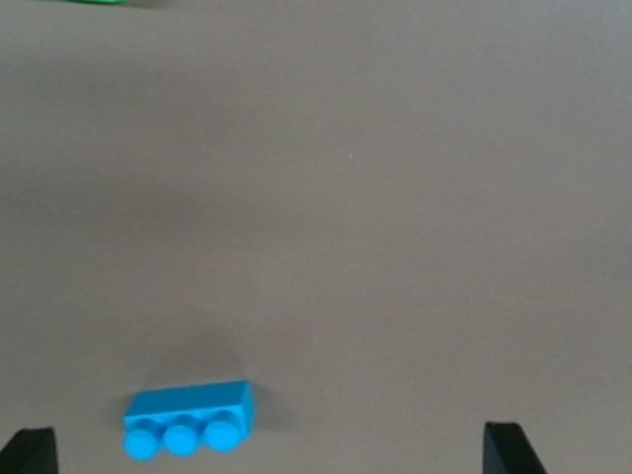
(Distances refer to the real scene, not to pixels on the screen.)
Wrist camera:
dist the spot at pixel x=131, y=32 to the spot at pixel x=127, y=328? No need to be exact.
About 24cm apart.

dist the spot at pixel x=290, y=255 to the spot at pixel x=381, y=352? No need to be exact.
About 11cm apart.

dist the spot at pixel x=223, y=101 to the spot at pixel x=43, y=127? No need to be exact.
About 14cm apart.

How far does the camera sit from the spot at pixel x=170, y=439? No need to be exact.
About 56cm.

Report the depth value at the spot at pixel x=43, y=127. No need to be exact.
It's 54cm away.

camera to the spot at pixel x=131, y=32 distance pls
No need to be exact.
Its depth is about 52cm.

